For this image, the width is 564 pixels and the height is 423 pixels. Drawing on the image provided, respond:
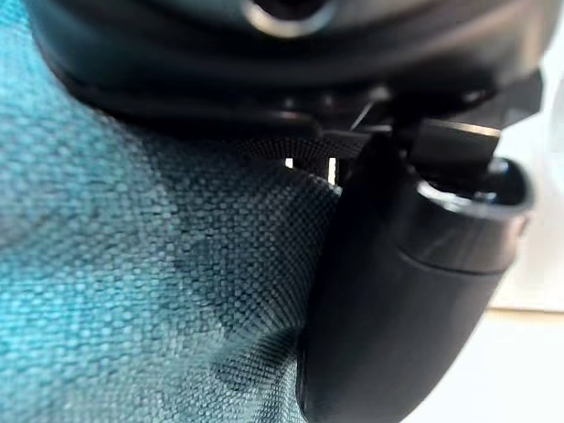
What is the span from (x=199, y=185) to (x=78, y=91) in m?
0.027

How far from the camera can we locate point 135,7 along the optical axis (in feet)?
0.130

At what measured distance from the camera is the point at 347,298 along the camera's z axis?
6.0 cm

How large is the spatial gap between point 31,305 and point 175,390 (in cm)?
3.5

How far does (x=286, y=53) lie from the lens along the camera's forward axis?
4.4 cm

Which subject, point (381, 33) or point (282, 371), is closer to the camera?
point (381, 33)

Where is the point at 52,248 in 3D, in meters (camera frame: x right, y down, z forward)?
(-0.040, 0.007, 0.049)

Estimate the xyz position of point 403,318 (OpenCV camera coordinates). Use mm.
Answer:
(25, 22, 55)

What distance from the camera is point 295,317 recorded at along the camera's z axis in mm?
69

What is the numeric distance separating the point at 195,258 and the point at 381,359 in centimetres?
4.8

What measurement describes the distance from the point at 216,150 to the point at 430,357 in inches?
2.65

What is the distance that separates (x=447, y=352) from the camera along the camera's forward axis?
0.057 metres

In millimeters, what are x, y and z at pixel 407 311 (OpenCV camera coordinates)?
(26, 21, 54)

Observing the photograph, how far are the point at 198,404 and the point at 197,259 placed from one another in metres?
0.038

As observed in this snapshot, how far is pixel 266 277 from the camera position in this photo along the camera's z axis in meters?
0.064

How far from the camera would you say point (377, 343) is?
0.059m

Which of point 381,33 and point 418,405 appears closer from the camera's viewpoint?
point 381,33

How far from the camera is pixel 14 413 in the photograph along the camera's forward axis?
45 mm

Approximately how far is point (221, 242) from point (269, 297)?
0.017m

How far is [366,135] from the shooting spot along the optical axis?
0.062 metres
